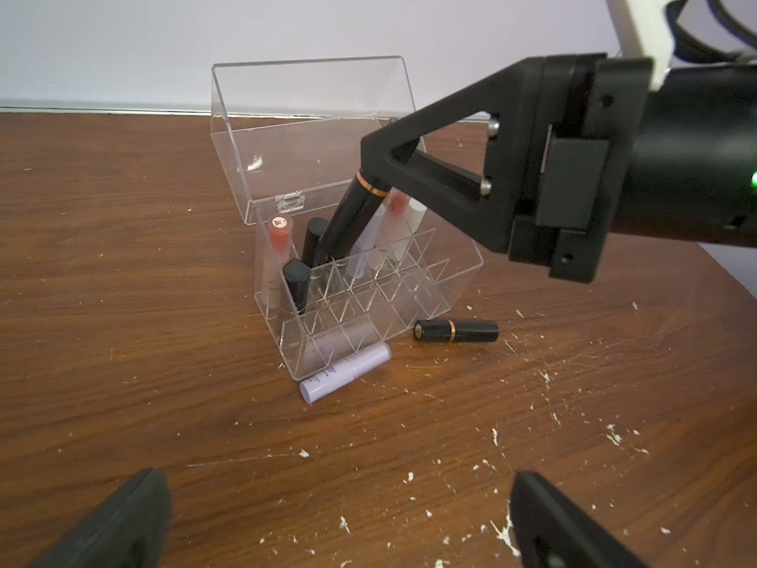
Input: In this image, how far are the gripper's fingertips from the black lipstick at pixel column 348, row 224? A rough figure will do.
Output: 14cm
